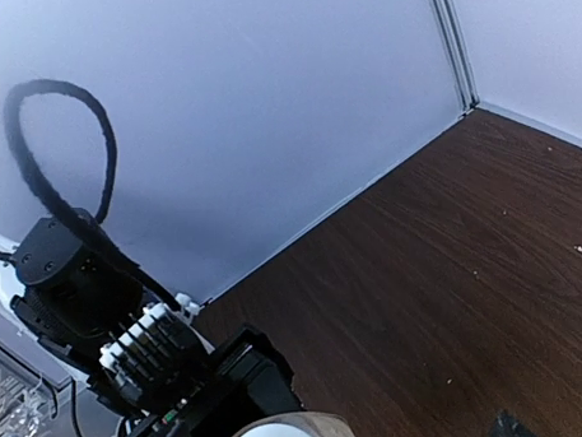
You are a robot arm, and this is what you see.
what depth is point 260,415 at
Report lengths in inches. Around 8 inches.
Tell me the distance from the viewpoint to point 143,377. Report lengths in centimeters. 15 centimeters, roughly.
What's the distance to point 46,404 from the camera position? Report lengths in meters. That's 0.68 meters.
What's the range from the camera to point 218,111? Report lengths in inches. Around 25 inches.
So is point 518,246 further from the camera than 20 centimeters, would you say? Yes
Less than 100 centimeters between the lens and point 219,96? Yes
